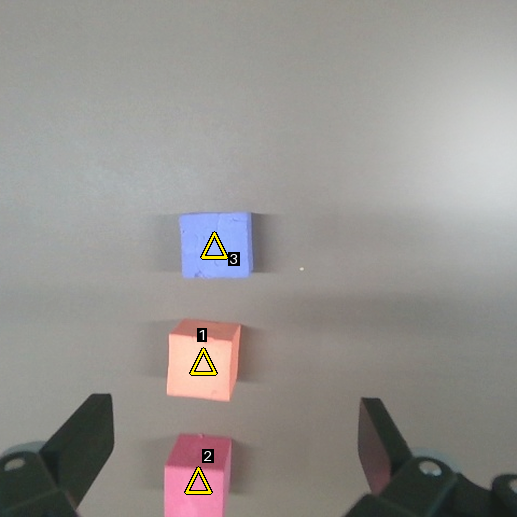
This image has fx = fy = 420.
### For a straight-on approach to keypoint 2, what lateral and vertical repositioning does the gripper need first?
Left 0.054 m / down 0.174 m

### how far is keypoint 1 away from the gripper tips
0.232 m

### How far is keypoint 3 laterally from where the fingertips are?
Left 0.033 m

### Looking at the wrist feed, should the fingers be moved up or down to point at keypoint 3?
Up

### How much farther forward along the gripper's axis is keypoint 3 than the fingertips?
0.217 m

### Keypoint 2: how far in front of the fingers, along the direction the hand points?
0.231 m

